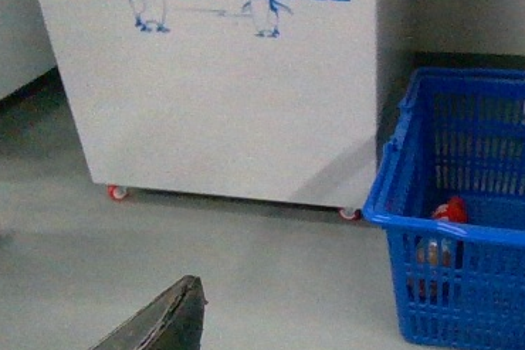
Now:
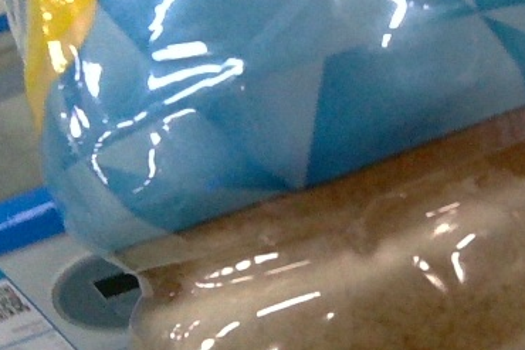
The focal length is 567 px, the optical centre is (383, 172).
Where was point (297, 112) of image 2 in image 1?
out of view
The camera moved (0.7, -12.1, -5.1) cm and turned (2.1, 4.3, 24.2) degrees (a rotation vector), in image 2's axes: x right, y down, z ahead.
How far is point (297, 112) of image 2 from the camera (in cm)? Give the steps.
In image 1: out of view, so can't triangulate
Depth ≈ 9.3 cm
